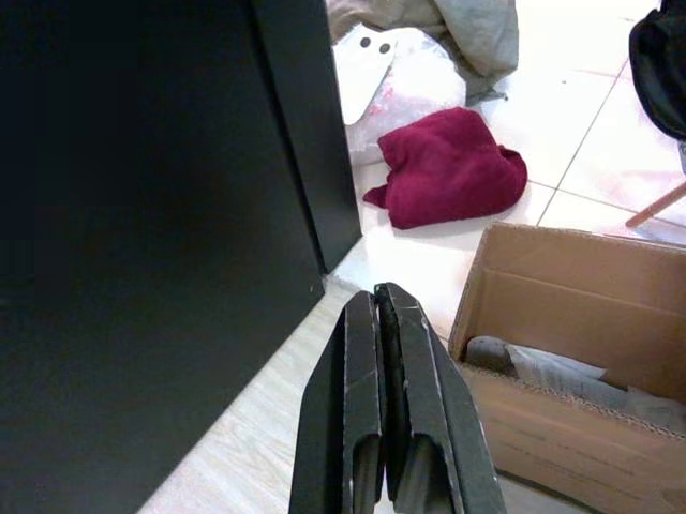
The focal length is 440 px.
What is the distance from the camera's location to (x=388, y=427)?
6.9 cm

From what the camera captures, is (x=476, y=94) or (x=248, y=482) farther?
(x=476, y=94)

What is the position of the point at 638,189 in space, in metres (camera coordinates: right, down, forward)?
(0.681, -0.154, 1.016)

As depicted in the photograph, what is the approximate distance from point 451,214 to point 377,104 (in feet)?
1.014

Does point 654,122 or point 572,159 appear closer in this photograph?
point 654,122

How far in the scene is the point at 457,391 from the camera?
7.3 centimetres

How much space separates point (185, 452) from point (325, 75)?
0.681 meters

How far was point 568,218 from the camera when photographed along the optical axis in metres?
0.991

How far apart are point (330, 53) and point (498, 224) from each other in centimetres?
37.6

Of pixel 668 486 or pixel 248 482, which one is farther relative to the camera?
pixel 248 482

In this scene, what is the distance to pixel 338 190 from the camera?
0.842 meters

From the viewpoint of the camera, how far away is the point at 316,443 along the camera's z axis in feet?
0.218

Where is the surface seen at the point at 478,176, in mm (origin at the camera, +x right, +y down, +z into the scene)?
(283, -171, 945)

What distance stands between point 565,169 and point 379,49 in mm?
547

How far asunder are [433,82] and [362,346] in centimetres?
103.5

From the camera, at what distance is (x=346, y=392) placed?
0.232 feet

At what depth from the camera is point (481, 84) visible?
1.239m

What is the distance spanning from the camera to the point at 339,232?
917 mm

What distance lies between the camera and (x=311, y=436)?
2.68 inches

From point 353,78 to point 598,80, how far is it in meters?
0.774

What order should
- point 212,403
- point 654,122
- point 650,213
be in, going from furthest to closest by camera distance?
point 650,213
point 212,403
point 654,122

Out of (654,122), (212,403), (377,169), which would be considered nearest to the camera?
(654,122)

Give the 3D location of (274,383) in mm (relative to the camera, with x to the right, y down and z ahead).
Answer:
(-141, 248, 832)
